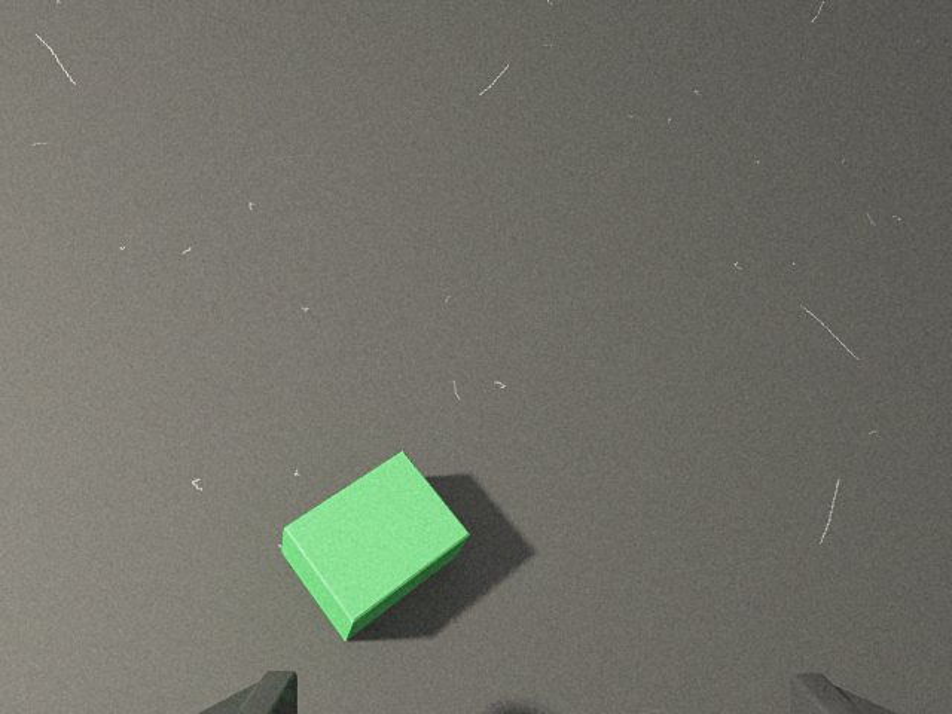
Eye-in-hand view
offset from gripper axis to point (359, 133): Left 3 inches; up 6 inches.
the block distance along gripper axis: 2 inches.
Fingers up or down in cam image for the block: Up.
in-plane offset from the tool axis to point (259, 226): Left 4 inches; up 5 inches.
